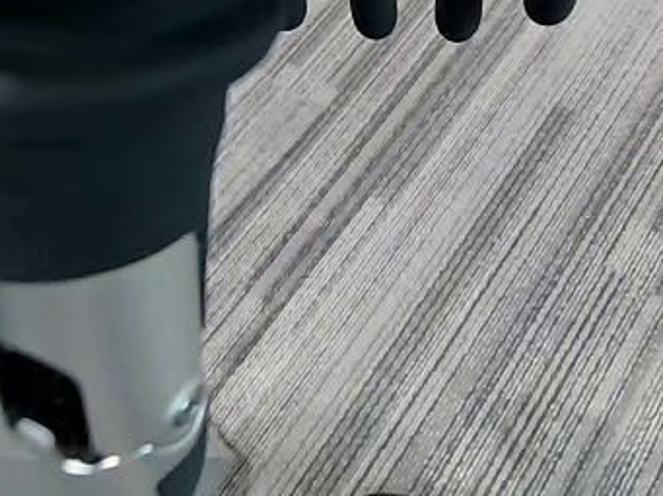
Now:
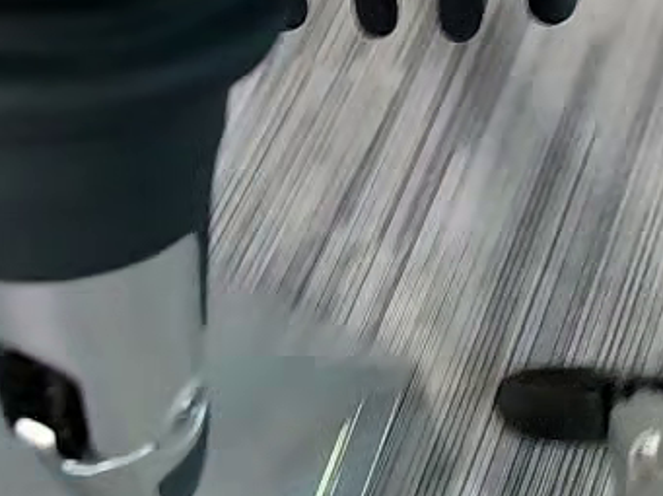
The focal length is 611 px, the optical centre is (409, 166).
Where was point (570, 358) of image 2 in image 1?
[438, 491]
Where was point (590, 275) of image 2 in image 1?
[485, 386]
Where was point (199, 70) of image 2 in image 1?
on the gripper
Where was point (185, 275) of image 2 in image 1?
on the gripper
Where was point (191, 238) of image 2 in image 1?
on the gripper
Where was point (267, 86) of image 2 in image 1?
hidden
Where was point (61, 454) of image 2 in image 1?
on the gripper
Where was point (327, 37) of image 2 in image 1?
hidden
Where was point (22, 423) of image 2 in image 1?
on the gripper
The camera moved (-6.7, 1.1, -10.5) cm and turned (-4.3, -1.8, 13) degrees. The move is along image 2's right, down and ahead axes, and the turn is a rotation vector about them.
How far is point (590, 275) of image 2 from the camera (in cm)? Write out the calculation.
Same point in image 1: (485, 386)
Lens distortion: small
Without the rotation = (485, 386) rotated by (4.3, 1.8, -13) degrees = (544, 313)
Shift in x = 544 − 590 = -46 px
Pixels from centre = 544 − 409 = 135 px
Depth = (focal length × move right − pixels from centre × move ahead) ÷ shift = (611 × (-6.7) − 135 × (-10.5)) ÷ (-46) = (-4093.7 − (-1417.5)) ÷ (-46) = -2676.2 ÷ (-46) = 58.2 cm
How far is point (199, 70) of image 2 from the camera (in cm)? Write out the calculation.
Same point in image 1: it moves with the camera, so can't triangulate
Depth by eye ≈ 6.1 cm
